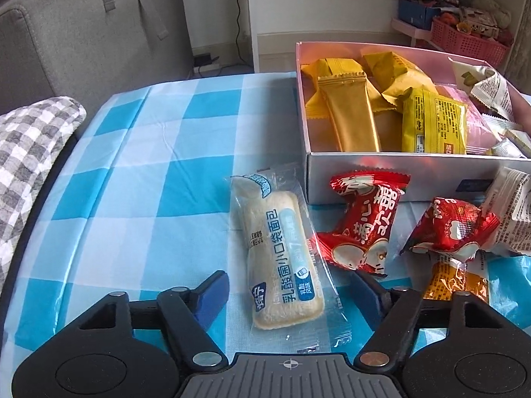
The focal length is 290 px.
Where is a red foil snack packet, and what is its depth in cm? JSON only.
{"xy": [358, 243], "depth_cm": 15.7}
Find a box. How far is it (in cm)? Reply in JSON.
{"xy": [449, 176], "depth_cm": 17.4}
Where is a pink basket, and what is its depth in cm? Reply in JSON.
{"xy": [453, 41], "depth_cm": 76.9}
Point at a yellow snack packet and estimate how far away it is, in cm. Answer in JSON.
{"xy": [434, 119], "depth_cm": 19.3}
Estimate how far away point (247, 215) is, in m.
0.175
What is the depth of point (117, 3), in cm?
35.2
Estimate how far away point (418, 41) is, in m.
1.005
